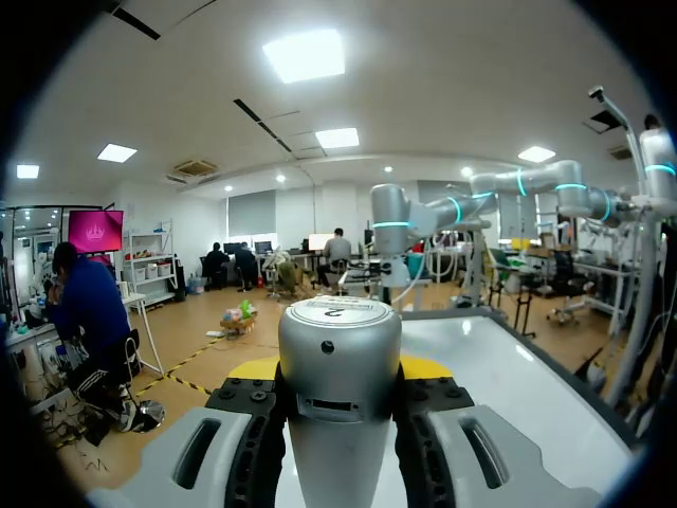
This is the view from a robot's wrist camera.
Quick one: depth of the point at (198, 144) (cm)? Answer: I'd say 244.5 cm.
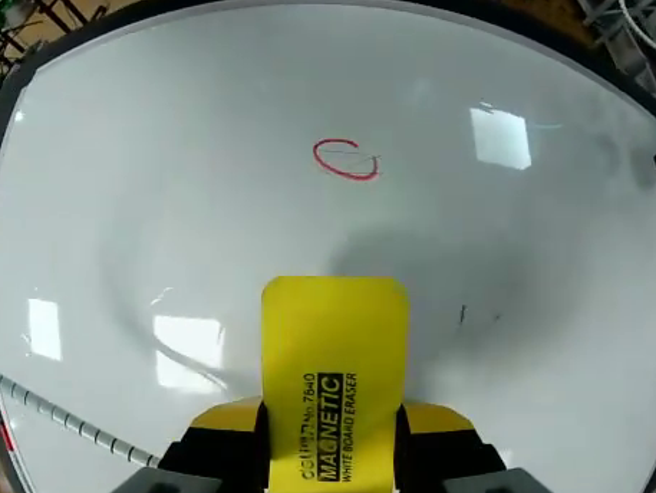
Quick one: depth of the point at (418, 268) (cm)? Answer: I'd say 16.3 cm.
